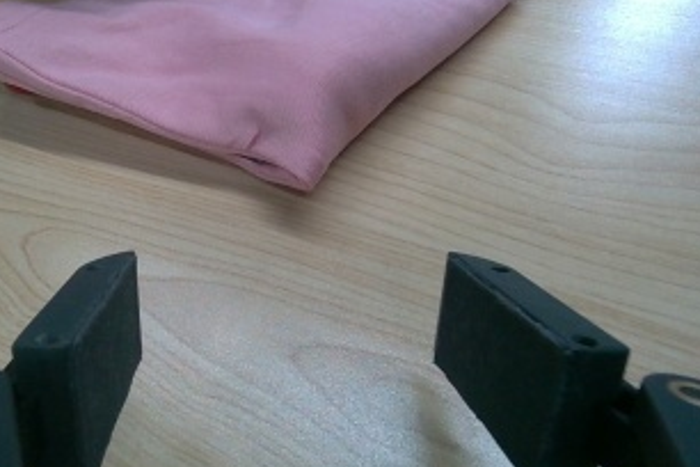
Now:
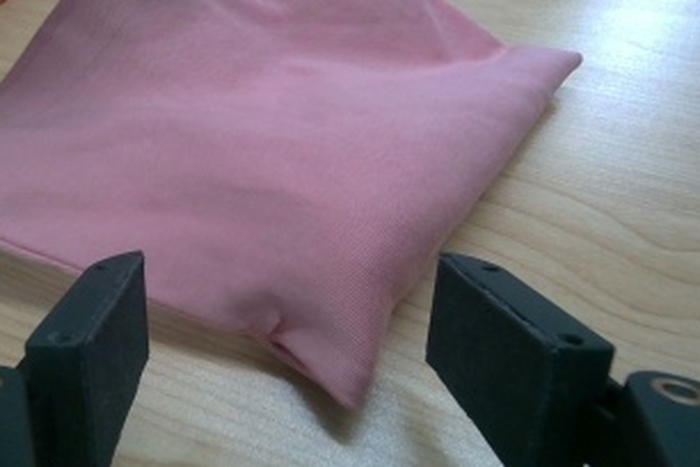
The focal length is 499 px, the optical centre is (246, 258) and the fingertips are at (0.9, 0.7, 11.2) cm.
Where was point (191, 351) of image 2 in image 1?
[188, 180]
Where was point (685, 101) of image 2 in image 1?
[635, 15]
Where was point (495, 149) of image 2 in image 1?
[446, 29]
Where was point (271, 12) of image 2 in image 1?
out of view
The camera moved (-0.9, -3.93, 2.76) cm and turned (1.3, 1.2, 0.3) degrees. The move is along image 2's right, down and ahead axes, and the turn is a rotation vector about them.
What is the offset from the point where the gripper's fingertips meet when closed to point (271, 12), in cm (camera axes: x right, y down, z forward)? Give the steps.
Match in image 1: out of view, so can't triangulate
Estimated depth: about 20.6 cm
Right of the camera = (x - centre x) * depth / focal length = (271 - 246) * 20.6 / 499 = 1.0 cm
Down from the camera = (y - centre y) * depth / focal length = (12 - 258) * 20.6 / 499 = -10.2 cm
Offset = (right, down, depth) - fingertips = (1.0, -10.2, 20.6) - (0.9, 0.7, 11.2) = (0.1, -10.9, 9.4) cm
Would closing now pinch that exact spot? no
